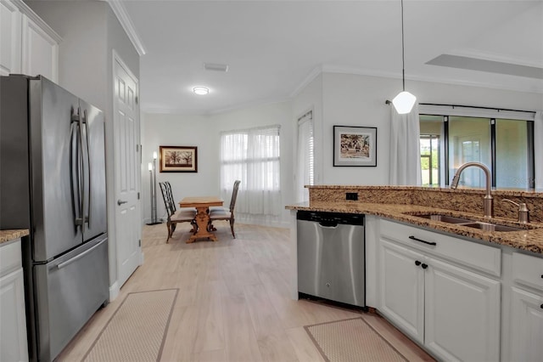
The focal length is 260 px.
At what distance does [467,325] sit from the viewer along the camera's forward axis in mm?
1316

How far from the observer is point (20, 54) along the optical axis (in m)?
1.88

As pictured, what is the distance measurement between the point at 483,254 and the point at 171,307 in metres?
2.31

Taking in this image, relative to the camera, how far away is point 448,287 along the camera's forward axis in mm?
1421

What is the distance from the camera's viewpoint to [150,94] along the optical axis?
530cm

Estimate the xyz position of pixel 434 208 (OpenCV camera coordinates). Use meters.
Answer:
(1.37, 0.23, 2.15)

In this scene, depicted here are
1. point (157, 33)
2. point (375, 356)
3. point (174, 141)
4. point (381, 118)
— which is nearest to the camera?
point (375, 356)

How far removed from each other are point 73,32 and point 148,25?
0.79 m

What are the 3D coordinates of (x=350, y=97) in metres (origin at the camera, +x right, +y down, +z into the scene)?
(1.25, -1.32, 4.05)

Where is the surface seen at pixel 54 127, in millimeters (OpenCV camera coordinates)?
(-1364, -334, 1613)

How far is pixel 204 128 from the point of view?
6.64 metres

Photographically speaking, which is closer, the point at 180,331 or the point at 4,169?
the point at 4,169

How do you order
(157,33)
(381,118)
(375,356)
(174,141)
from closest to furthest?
1. (375,356)
2. (157,33)
3. (381,118)
4. (174,141)

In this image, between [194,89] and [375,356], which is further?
[194,89]

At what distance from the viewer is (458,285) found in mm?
1366

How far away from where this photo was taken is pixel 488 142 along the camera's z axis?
15.6ft

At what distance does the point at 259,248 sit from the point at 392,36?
3451mm

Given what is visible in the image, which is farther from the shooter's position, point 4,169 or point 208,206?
point 208,206

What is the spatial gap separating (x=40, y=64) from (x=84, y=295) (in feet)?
6.09

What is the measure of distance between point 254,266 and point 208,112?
457cm

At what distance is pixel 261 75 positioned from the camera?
4.30 meters

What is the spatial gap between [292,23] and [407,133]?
100 inches

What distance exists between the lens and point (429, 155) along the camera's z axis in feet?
14.7
